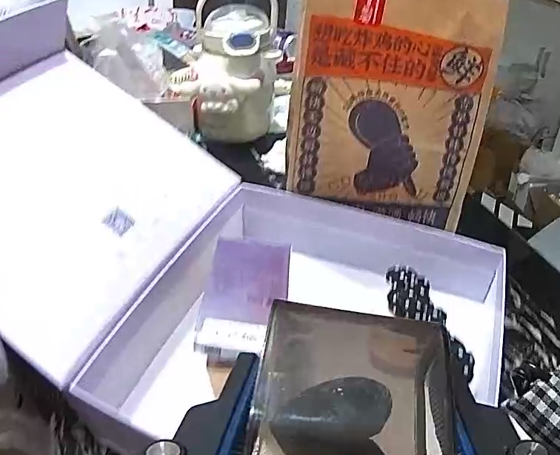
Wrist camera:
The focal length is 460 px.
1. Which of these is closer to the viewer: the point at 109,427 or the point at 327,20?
The point at 109,427
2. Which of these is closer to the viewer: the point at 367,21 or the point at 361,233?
The point at 367,21
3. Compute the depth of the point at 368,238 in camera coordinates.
35.6 cm
